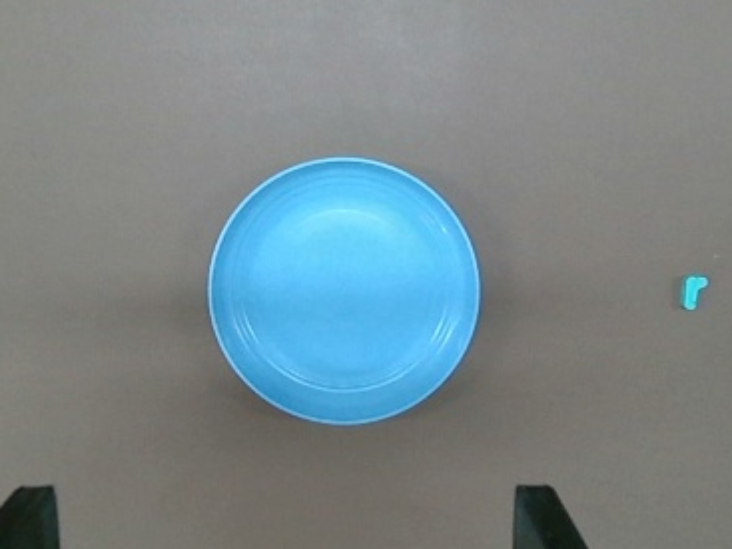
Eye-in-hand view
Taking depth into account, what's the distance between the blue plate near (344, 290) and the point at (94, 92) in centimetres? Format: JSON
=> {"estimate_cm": 23.7}
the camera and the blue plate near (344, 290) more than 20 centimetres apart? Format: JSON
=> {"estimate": true}
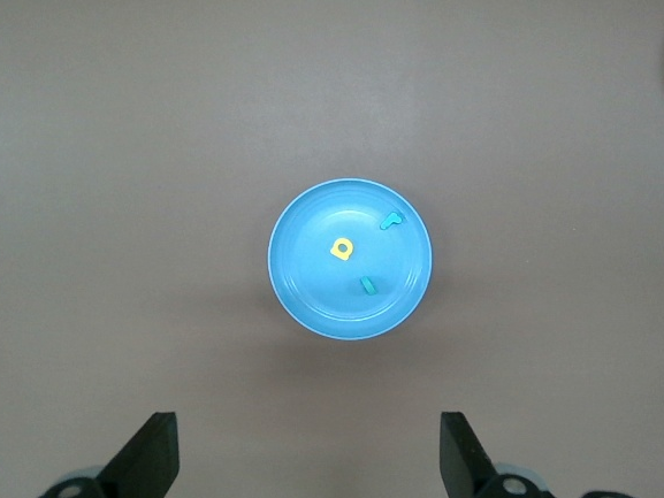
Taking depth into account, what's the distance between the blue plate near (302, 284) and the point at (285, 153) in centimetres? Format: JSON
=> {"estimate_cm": 16.3}
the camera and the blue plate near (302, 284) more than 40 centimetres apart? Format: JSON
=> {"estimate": true}
